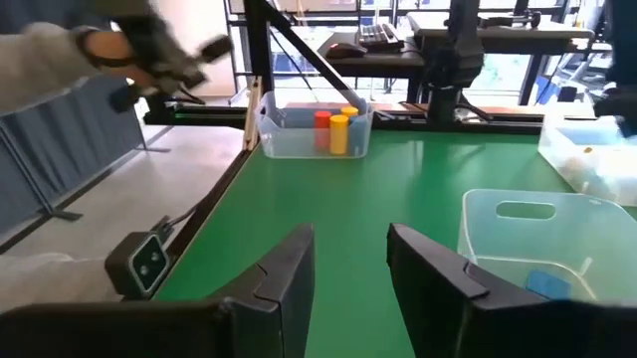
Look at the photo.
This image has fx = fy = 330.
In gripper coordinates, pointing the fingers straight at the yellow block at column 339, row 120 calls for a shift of 1cm right and 4cm down.
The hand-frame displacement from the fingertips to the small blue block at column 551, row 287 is 18cm right, 12cm down and 13cm forward.
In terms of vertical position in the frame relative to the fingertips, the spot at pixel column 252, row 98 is further up.
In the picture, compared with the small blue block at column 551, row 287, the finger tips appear higher.
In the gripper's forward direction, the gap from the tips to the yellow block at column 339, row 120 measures 44cm.
